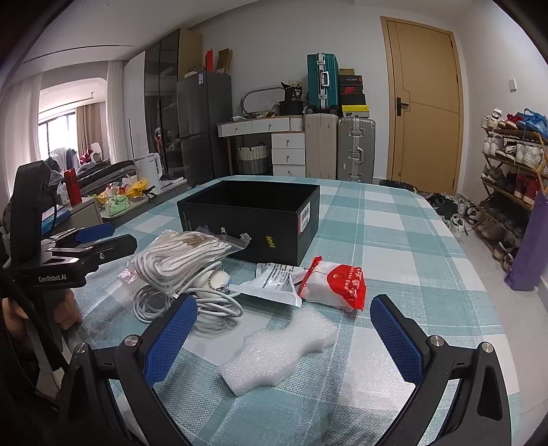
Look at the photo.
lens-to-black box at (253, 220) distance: 234 mm
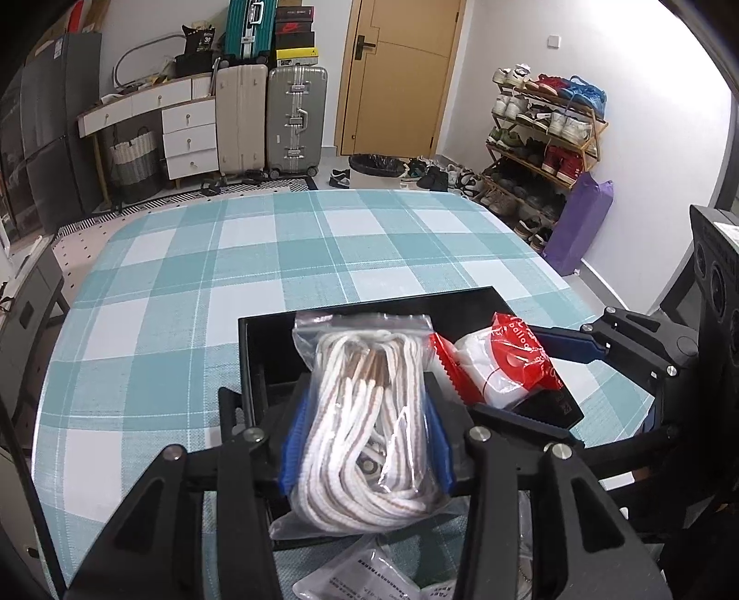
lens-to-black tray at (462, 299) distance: 194 mm
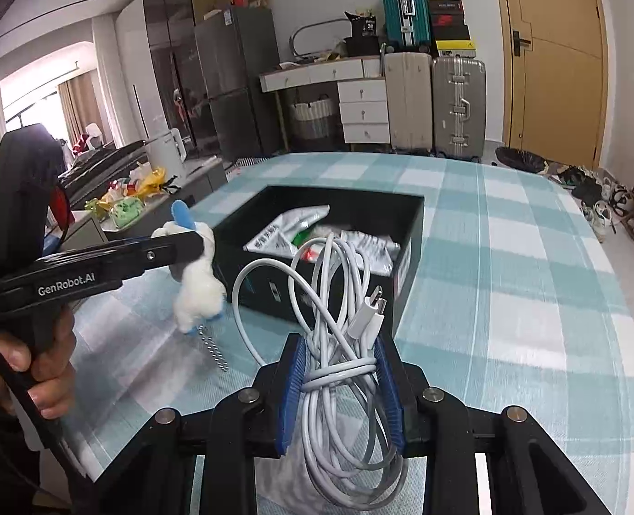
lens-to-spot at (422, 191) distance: 412 mm
